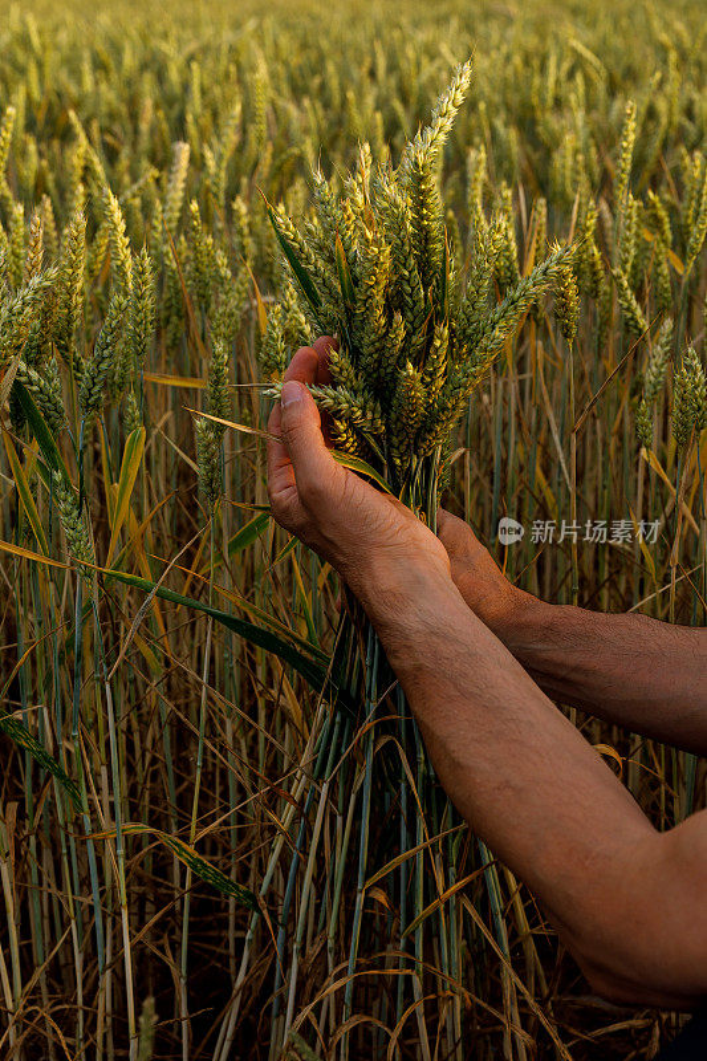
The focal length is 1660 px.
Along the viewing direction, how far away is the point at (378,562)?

The camera is 97.5 centimetres from the point at (378,562).

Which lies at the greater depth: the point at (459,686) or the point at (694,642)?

The point at (694,642) is further.

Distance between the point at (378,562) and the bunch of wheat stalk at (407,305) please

Best guess: 15.1 centimetres.

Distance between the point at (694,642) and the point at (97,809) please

I'd say 41.3 centimetres.

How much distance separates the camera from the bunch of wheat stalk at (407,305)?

Depth: 95.3 centimetres.

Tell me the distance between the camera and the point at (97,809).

I'd estimate 107.8 centimetres.

